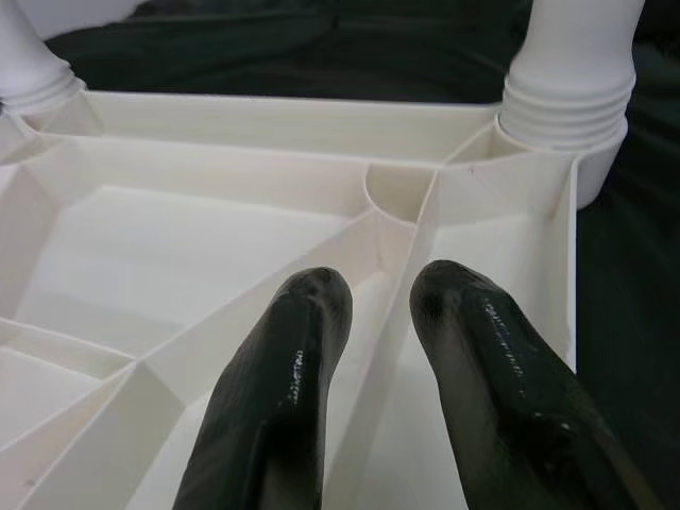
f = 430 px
The distance from the camera to point (225,237) is 206 mm.
Point (515,226) lies at roughly 188 mm from the camera.
From where the picture was taken, point (470,367) is about 68 mm away.
The distance of point (373,168) from point (24,150) is about 199 mm.
Depth comparison of point (661,377) and point (24,150): the farther is point (24,150).
Point (663,350) and point (373,168) differ in depth, and the closer of them is point (663,350).
Point (663,350) and point (515,226) sit about 69 mm from each other.
